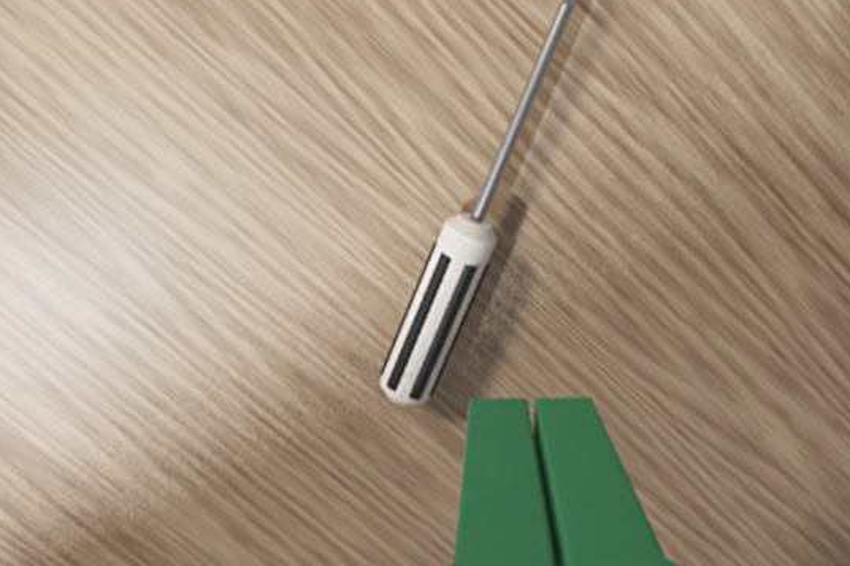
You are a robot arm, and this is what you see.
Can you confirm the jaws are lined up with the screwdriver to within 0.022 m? yes
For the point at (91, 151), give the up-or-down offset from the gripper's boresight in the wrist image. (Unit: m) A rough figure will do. up 0.03 m
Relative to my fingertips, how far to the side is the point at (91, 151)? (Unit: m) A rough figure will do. left 0.11 m
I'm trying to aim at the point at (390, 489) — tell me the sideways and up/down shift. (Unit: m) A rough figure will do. left 0.03 m / down 0.08 m
